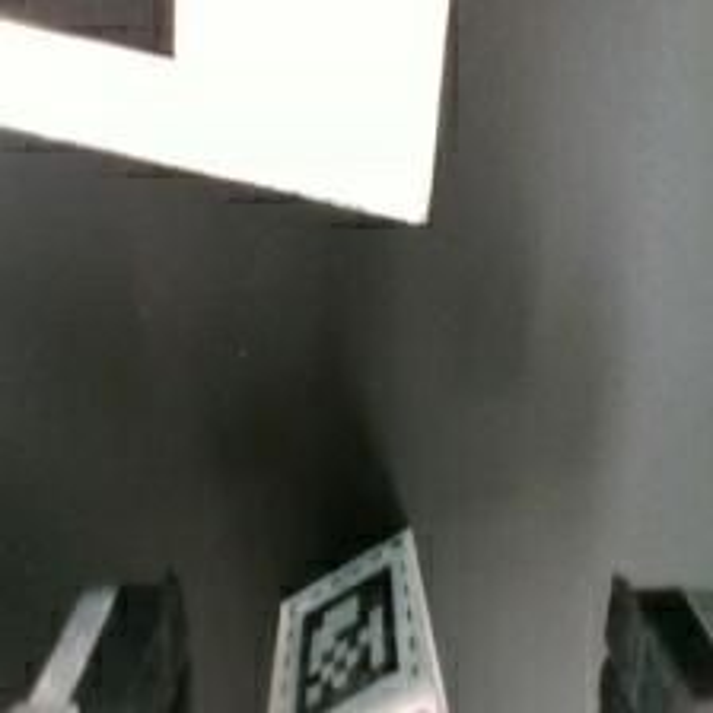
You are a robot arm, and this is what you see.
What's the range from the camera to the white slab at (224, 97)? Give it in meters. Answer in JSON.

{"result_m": 0.096}

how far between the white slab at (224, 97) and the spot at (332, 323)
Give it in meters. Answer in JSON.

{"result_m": 0.032}

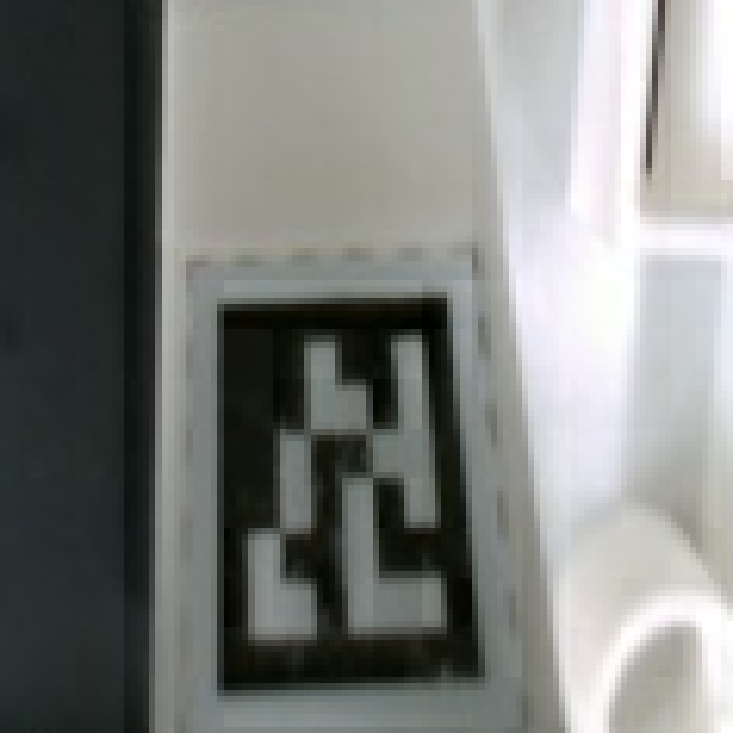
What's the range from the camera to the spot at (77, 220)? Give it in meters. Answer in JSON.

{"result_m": 0.188}

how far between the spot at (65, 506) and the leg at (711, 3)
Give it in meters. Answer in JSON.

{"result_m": 0.133}

